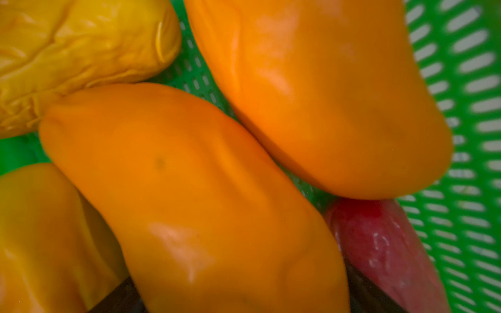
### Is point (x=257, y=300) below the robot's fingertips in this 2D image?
Yes.

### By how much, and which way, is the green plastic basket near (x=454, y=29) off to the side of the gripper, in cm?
For the green plastic basket near (x=454, y=29): 7.0 cm to the right.

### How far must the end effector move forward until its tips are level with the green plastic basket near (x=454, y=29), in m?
Around 0.010 m forward.

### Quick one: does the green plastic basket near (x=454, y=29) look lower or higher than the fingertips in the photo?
In the photo, the green plastic basket near (x=454, y=29) appears higher than the fingertips.

